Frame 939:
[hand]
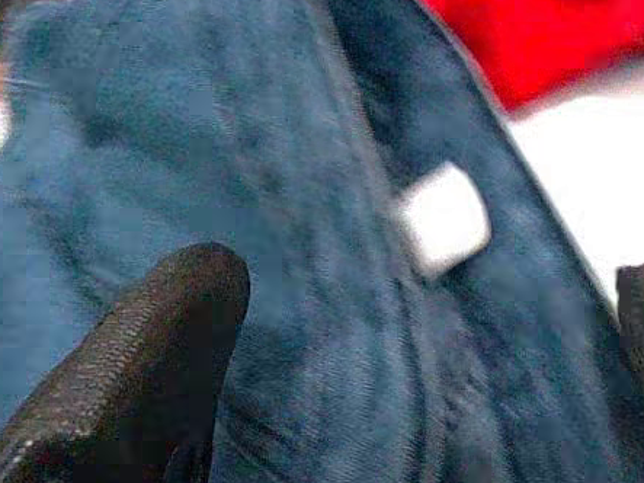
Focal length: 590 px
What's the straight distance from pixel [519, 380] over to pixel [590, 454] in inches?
~0.7 inches
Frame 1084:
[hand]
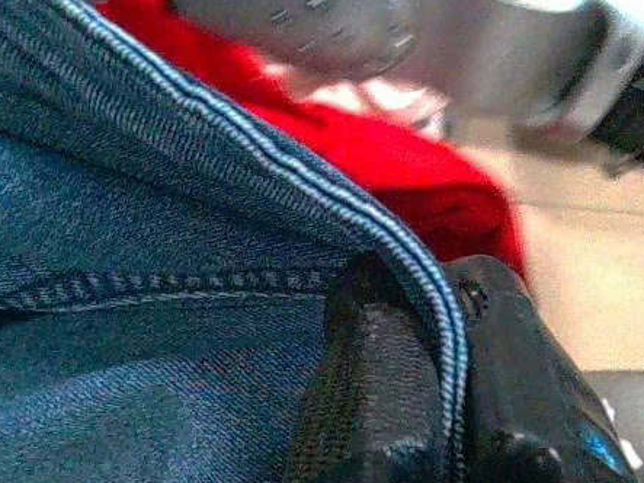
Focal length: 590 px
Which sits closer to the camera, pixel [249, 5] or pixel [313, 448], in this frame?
It's pixel [313, 448].
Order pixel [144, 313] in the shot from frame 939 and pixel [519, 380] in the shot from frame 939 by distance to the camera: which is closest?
Pixel [144, 313] in the shot from frame 939 is nearer the lens.
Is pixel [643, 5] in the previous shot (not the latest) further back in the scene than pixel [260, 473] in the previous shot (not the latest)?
Yes
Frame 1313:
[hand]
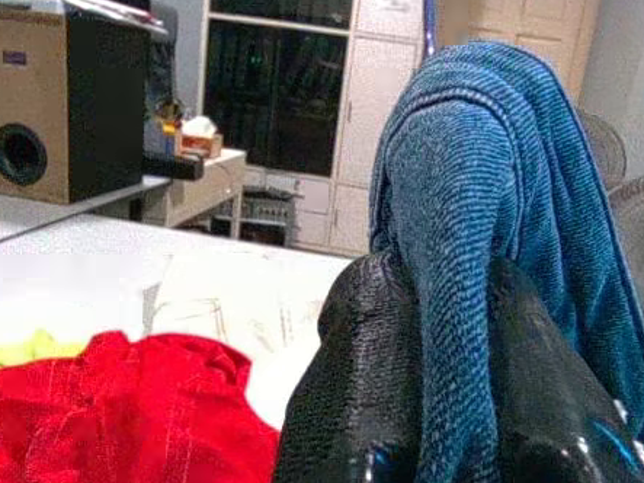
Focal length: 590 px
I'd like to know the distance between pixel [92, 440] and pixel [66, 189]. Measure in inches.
The distance is about 33.9 inches.
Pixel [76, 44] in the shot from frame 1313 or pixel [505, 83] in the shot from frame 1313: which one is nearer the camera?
That would be pixel [505, 83] in the shot from frame 1313.
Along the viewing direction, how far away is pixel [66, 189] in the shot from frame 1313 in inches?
Pixel [66, 189] in the shot from frame 1313 sits about 47.0 inches away.
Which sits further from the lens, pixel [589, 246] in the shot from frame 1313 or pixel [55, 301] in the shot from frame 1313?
Pixel [55, 301] in the shot from frame 1313, I'd say.
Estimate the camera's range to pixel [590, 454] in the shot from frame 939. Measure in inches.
I'd say 3.7 inches.
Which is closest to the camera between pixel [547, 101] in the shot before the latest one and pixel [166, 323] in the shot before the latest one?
Pixel [166, 323] in the shot before the latest one is closest.
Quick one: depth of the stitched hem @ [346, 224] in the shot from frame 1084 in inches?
It's roughly 3.1 inches from the lens.
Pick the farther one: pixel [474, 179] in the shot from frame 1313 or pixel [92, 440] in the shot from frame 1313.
Pixel [92, 440] in the shot from frame 1313 is deeper.
